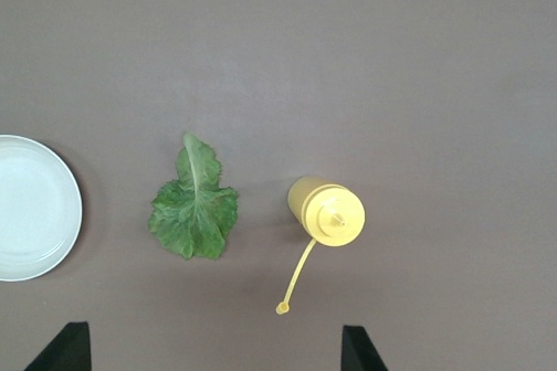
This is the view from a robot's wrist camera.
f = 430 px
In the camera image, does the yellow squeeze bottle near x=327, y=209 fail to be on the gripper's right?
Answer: no
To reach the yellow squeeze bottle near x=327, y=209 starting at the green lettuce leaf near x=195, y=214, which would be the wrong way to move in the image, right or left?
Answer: left
